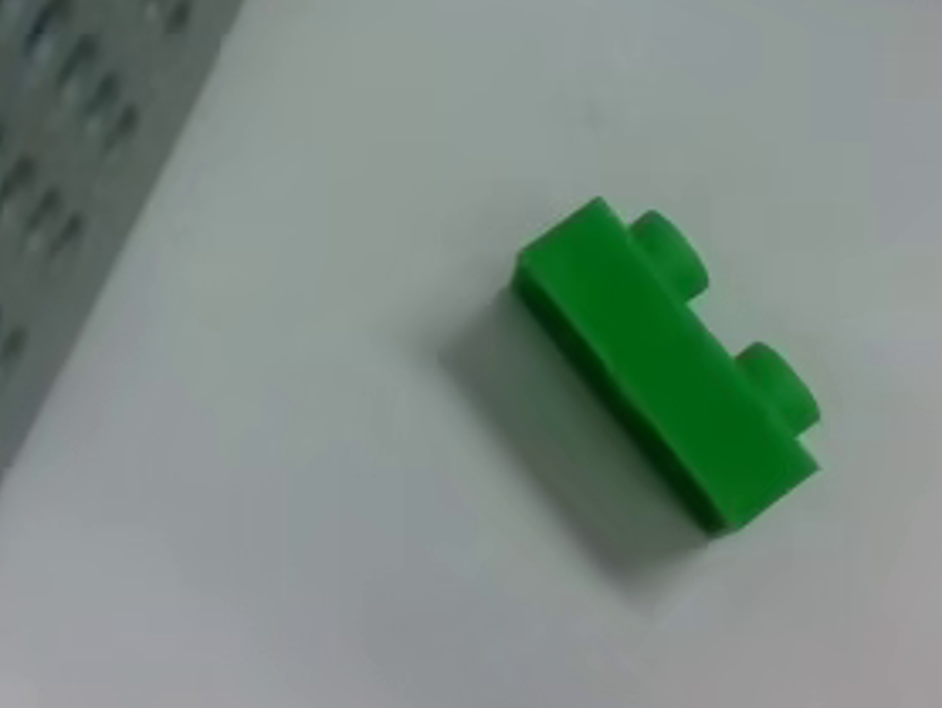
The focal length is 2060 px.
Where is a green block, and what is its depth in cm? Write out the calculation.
Location: (608, 282)
Endpoints: (564, 222), (784, 493)
Size in the image = sqrt((784 - 564)**2 + (493 - 222)**2) = 349 px
Actual size ~ 3.1 cm
Depth = focal length * actual size / size in the image = 2060 * 3.1 / 349 = 18.3 cm
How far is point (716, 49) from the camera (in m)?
0.206
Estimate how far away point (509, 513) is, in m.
0.199
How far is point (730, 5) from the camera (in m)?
0.207
